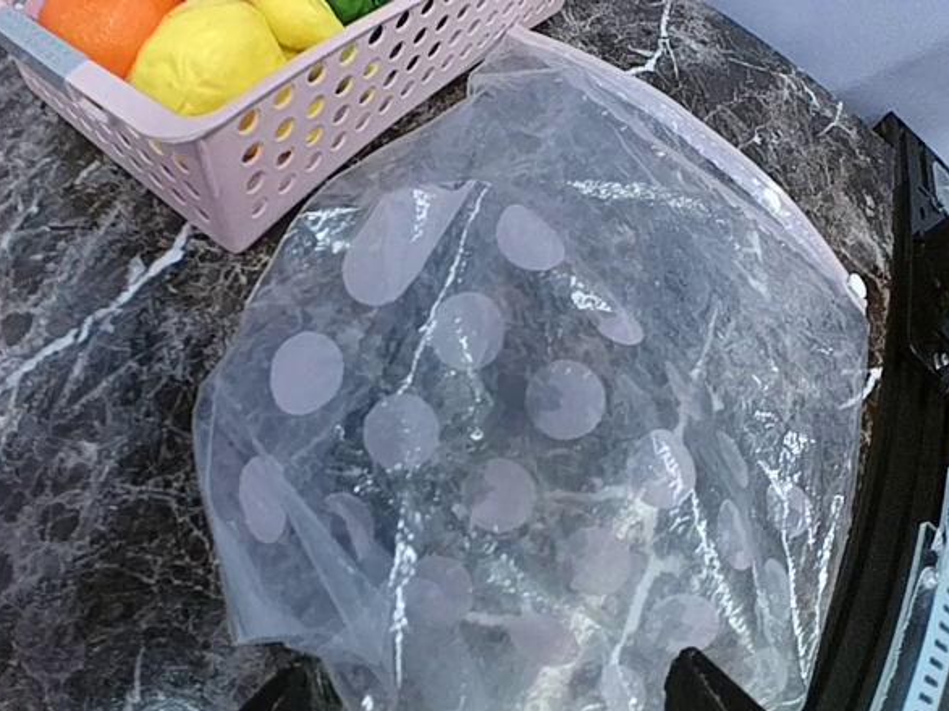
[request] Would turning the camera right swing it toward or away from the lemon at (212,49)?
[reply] away from
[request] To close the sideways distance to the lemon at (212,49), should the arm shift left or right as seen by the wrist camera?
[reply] left
